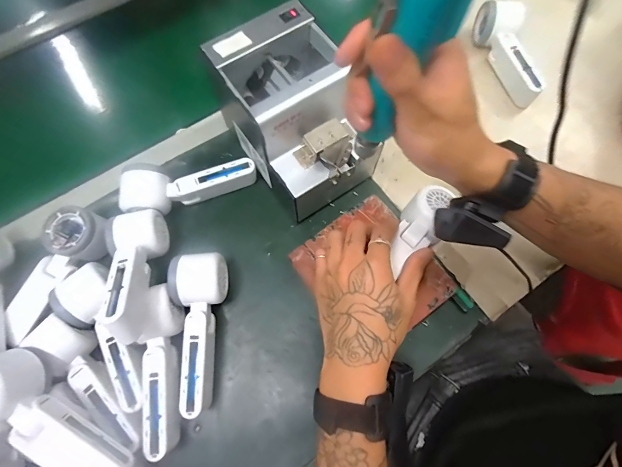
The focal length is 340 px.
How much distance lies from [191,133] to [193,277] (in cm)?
22.9

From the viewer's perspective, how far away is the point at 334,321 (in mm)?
309

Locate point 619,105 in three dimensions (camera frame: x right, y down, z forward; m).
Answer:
(0.424, -0.176, 0.462)

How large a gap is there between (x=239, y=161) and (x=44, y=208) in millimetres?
265

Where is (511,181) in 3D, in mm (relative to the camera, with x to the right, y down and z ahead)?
(162, -42, 272)

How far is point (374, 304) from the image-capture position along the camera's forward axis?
293 millimetres

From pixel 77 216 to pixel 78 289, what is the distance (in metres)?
0.086

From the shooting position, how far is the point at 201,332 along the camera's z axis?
35.7 centimetres

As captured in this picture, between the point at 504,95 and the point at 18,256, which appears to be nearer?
the point at 18,256

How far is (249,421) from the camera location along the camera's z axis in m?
0.363

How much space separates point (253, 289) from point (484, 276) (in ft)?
0.917

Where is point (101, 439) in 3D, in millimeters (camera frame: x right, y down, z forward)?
(-190, 186, 307)

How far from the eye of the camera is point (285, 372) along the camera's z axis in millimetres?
380

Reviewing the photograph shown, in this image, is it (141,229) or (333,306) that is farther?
(141,229)

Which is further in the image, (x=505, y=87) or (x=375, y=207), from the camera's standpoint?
(x=505, y=87)

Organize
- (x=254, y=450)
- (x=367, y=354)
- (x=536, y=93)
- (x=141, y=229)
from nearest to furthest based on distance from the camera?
(x=367, y=354) < (x=254, y=450) < (x=141, y=229) < (x=536, y=93)

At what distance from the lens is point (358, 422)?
0.905 ft

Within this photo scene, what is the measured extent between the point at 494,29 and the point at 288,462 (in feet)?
2.007

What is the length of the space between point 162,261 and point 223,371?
0.497 ft

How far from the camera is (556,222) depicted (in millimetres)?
295

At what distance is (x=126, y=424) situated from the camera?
33.0 centimetres

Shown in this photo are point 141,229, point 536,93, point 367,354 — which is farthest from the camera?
point 536,93

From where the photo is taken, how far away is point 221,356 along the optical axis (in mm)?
384
